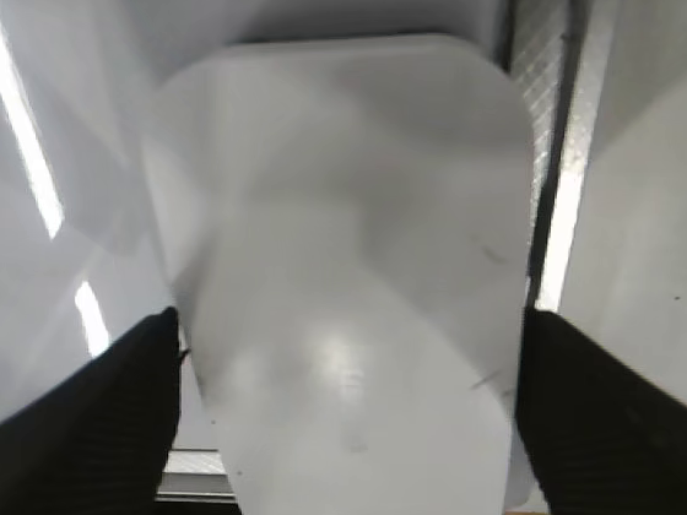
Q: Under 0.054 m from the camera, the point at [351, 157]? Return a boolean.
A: False
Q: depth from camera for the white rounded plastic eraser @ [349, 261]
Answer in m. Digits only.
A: 0.109
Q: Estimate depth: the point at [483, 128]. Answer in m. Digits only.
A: 0.095
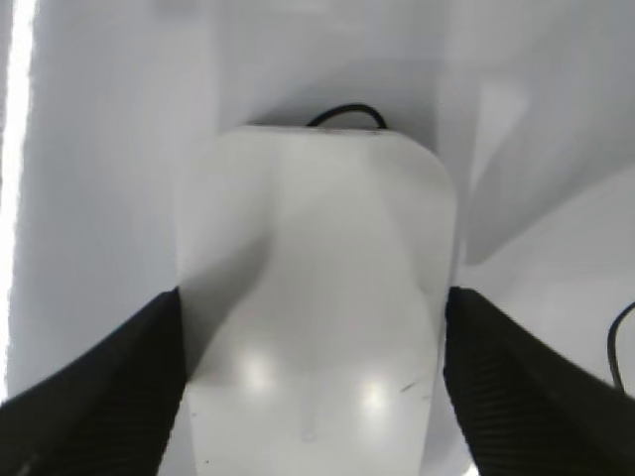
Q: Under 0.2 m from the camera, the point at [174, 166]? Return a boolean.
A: True
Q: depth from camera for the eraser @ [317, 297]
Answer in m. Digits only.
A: 0.110
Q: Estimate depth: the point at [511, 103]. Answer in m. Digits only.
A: 0.128
